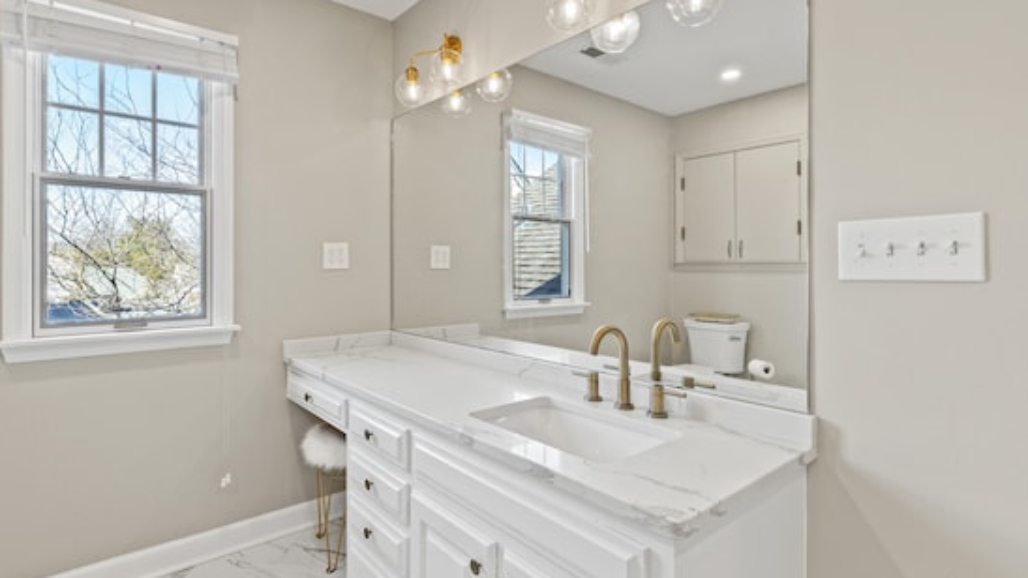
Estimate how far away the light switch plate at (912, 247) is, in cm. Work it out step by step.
Opposite edges: (837, 250), (986, 247)
Physical span ≈ 30.4 cm
Apparent span = √((986 - 837)² + (250 - 247)²) = 149 px
Focal length ≈ 540 px
Depth = focal length × physical span / apparent span = 540 × 30.4 / 149 = 110.2 cm
